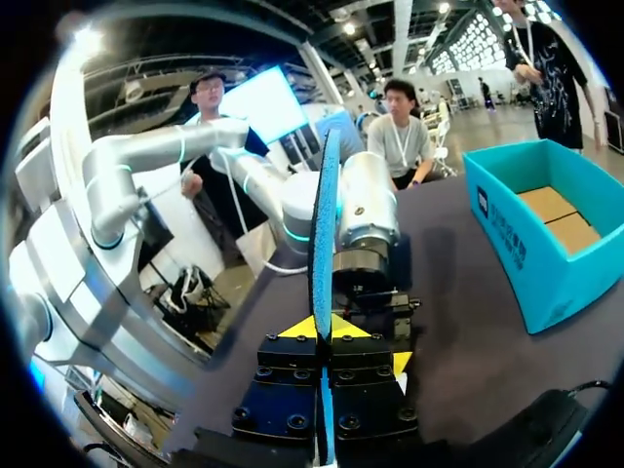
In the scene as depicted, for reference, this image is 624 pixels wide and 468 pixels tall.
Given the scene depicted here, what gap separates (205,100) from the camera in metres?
0.653

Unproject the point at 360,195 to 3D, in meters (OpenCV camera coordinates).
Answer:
(0.054, -0.070, 0.316)

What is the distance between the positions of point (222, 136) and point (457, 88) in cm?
736.1

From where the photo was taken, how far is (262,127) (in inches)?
59.64

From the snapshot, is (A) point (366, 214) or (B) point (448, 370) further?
(A) point (366, 214)

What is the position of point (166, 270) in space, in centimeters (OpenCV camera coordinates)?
(-217.3, 42.0, 215.3)

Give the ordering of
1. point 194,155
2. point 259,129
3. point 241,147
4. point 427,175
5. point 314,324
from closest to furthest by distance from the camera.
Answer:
1. point 314,324
2. point 194,155
3. point 241,147
4. point 427,175
5. point 259,129

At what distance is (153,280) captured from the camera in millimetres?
1897

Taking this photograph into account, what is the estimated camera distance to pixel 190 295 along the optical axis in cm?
162.7

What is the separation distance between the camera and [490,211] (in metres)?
0.281

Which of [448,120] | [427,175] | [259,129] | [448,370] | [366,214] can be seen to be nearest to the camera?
[448,370]

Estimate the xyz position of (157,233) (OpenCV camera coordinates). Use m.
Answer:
(-2.121, -0.078, 1.945)

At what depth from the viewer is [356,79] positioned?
5248 mm

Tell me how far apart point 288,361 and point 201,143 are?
0.547m

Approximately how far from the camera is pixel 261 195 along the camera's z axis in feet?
1.488

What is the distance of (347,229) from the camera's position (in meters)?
0.300

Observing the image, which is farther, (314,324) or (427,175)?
(427,175)

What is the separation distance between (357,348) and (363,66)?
7741 millimetres

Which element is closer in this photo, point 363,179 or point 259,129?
point 363,179

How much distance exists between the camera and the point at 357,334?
91 millimetres

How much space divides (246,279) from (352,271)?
2515 mm

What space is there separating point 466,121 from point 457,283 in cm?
618.5

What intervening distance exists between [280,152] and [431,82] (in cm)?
566.9
